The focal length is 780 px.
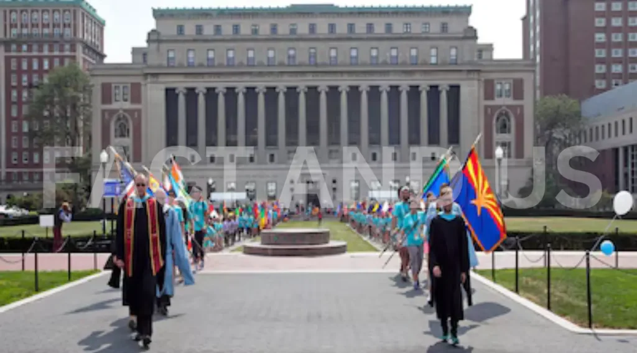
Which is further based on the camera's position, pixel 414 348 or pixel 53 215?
pixel 53 215

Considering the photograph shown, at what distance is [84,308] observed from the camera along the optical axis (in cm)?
1573

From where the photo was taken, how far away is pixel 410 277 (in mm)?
20500

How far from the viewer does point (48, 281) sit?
20.6m

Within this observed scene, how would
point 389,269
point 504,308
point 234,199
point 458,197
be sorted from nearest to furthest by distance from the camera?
point 504,308
point 458,197
point 389,269
point 234,199

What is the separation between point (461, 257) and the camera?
12.1 meters

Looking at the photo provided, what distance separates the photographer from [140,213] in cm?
1200

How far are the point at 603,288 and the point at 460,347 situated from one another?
7982 millimetres

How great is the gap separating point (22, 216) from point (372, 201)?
28394 millimetres

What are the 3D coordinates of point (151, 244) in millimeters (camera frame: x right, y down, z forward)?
(-2566, 1051, 11938)

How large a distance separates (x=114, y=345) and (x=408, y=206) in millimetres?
9756

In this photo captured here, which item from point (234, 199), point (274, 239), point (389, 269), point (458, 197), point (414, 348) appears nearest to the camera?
point (414, 348)

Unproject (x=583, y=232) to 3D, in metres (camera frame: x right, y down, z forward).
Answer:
(11.19, 2.37, 32.84)

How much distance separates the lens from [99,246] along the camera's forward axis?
32031mm

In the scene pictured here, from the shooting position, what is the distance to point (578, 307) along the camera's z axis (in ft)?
51.1

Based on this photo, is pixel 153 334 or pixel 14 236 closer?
pixel 153 334

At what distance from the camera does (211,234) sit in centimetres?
3011

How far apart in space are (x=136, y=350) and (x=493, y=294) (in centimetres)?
910

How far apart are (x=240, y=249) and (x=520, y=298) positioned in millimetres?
19452

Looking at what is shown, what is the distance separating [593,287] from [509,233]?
1715 cm

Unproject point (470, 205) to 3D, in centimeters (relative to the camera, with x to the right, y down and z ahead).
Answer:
(366, 69, 1872)

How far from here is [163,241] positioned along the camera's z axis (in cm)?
1224

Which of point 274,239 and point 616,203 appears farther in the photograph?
point 274,239
